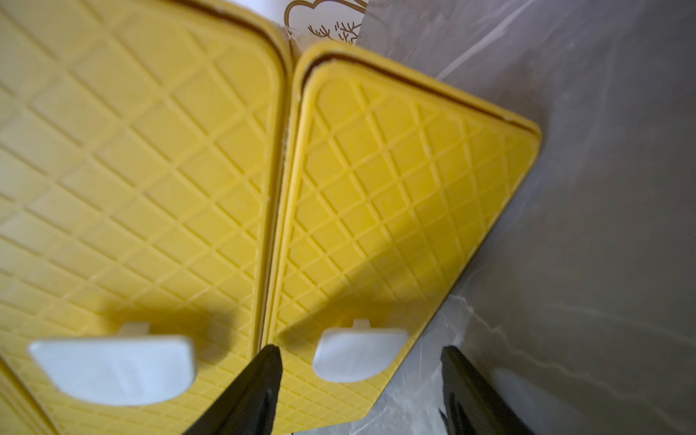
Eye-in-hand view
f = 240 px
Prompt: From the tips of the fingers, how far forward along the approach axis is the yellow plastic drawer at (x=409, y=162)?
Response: 0.5 cm

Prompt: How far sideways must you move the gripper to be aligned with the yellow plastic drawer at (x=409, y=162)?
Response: 1.5 cm to the right

